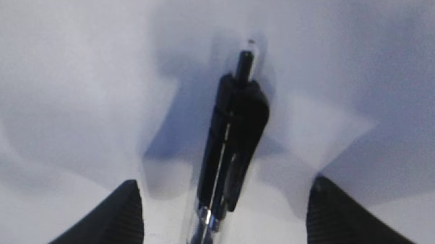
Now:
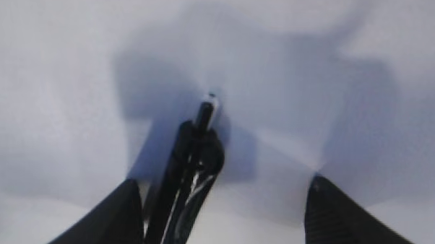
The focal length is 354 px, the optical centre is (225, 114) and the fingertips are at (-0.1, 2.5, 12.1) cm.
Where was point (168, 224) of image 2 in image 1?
[215, 182]
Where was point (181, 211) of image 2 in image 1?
[227, 169]
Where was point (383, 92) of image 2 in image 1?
out of view
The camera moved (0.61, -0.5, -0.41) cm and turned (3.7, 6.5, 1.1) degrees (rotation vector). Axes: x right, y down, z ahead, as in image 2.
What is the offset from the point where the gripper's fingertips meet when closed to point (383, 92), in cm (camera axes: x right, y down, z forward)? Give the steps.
In image 1: out of view, so can't triangulate
Depth ≈ 10.3 cm
Right of the camera = (x - centre x) * depth / focal length = (383 - 225) * 10.3 / 354 = 4.6 cm
Down from the camera = (y - centre y) * depth / focal length = (92 - 114) * 10.3 / 354 = -0.6 cm
From the fingertips = (right, down, depth) - fingertips = (4.6, -0.6, 10.3) - (-0.1, 2.5, 12.1) = (4.7, -3.1, -1.8) cm
Would the fingertips close on that exact spot? no
